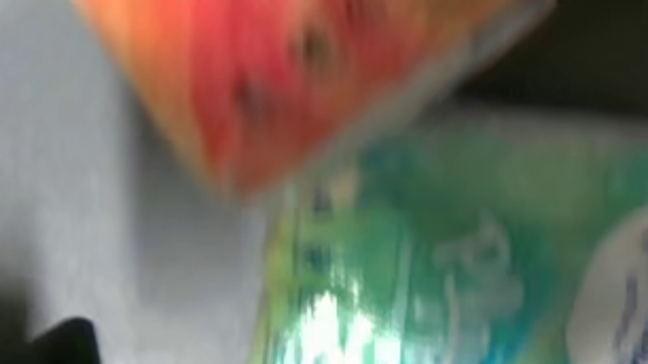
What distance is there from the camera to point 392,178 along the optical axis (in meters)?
0.102

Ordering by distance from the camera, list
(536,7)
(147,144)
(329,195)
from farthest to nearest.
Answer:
(147,144), (329,195), (536,7)

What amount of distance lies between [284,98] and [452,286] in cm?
4.4

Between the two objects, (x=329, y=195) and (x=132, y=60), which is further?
(x=329, y=195)

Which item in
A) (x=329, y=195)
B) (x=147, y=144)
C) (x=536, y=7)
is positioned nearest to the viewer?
(x=536, y=7)

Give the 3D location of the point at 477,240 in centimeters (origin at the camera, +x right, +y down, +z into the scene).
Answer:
(2.3, 0.9, 10.4)

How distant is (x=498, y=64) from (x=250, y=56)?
0.064 metres

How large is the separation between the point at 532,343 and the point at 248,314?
56mm

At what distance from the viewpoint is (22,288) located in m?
0.136

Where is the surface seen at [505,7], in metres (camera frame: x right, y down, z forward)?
(0.021, -0.020, 0.077)

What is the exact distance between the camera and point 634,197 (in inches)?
4.12

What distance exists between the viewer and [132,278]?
13.6cm

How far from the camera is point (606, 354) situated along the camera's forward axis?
0.110m

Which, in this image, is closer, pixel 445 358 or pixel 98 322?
pixel 445 358

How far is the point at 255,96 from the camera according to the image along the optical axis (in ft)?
0.255

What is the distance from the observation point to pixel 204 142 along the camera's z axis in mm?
79

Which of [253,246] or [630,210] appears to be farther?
[253,246]

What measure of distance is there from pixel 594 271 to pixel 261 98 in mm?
61

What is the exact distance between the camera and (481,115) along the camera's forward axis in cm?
10.7

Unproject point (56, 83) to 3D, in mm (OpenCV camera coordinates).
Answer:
(-48, -18, 126)

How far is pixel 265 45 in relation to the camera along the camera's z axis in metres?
0.077

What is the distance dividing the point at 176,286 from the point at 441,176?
0.060m

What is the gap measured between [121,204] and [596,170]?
8.5 centimetres
